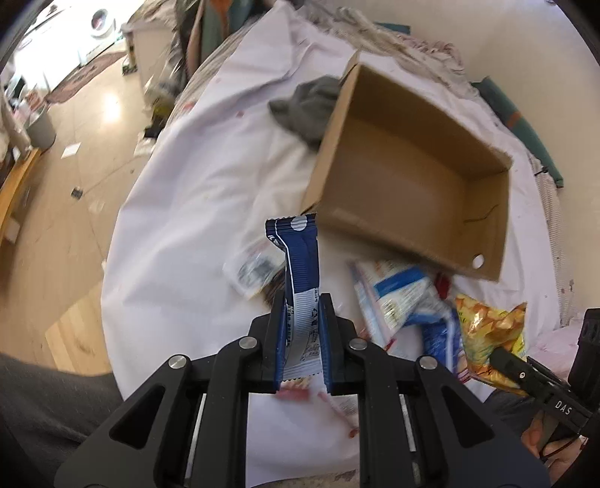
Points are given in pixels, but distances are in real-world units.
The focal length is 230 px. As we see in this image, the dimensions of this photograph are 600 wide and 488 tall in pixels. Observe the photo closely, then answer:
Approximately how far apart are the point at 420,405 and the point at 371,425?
2.3cm

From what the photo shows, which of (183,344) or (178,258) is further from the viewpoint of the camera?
(178,258)

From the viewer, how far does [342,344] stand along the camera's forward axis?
7.9 centimetres

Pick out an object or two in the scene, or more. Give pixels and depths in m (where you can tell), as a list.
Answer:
- box (409, 158): 0.314 m
- grey cloth (311, 105): 0.319 m
- blue stick pack (300, 270): 0.116 m
- wrinkled white sheet (195, 210): 0.249 m
- wooden floor (75, 188)

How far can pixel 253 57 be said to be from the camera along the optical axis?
1.121 ft

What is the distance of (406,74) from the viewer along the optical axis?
2.011 feet

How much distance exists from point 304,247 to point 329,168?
0.10 metres

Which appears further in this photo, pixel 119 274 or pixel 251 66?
pixel 251 66

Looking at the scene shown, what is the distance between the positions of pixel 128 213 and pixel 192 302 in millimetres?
142

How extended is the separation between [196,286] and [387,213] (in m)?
0.26

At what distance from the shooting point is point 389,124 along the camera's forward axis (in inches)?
11.30

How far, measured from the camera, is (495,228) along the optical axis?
0.26 metres

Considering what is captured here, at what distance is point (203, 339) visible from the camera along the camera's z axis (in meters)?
0.20

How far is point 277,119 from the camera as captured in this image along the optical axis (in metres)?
0.32

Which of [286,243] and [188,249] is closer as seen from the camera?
[286,243]

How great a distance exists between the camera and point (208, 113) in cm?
27.6

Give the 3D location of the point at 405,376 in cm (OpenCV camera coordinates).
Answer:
(3.6, 4.6, 6.3)

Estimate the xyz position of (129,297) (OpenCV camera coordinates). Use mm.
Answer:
(-175, 58, 184)
